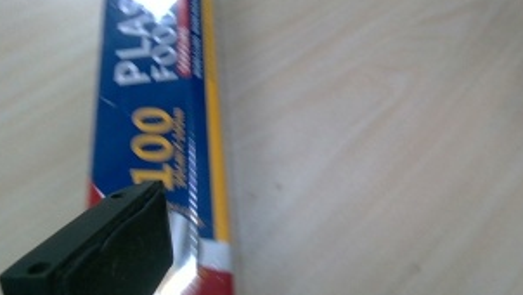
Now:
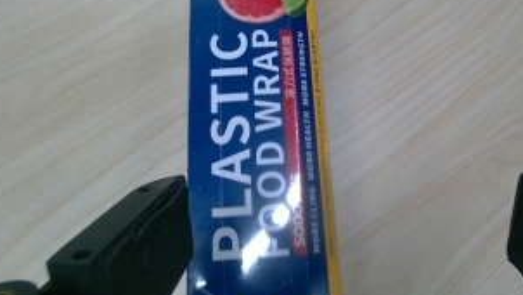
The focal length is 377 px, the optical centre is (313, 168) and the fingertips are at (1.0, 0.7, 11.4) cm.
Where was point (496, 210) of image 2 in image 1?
[380, 102]
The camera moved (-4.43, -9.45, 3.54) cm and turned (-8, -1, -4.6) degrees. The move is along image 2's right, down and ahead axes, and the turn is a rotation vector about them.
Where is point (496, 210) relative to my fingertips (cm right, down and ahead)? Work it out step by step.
In image 1: (380, 102)
Lens distortion: small
With the camera's turn undone = (380, 102) rotated by (8, 1, 4.6) degrees = (397, 52)
Disparity in y = 52 - 210 = -158 px
Pixels from centre = 52 - 168 = -116 px
Depth = (focal length * move down - pixels from centre * move ahead) / disparity = (377 * (-9.45) - (-116) * 3.54) / (-158) = (-3562.65 - (-410.64)) / (-158) = -3152.01 / (-158) = 19.9 cm
Right of the camera = (x - centre x) * depth / focal length = (496 - 313) * 19.9 / 377 = 9.7 cm
Down from the camera = (y - centre y) * depth / focal length = (210 - 168) * 19.9 / 377 = 2.2 cm
From the fingertips = (right, down, depth) - fingertips = (9.7, 2.2, 19.9) - (1.0, 0.7, 11.4) = (8.7, 1.5, 8.5) cm
Is that point where the fingertips would close? no
